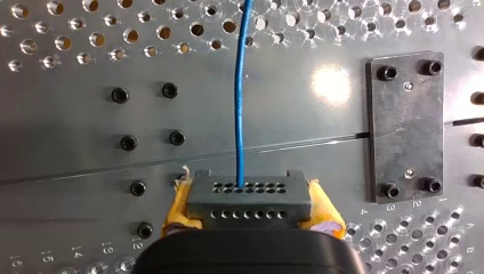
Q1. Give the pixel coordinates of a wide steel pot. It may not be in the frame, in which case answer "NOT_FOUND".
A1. NOT_FOUND

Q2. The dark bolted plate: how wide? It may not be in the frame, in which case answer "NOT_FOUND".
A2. roughly 5.1 centimeters

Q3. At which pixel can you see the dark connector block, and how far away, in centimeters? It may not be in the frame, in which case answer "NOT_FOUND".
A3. [245, 198], 11.4 centimeters

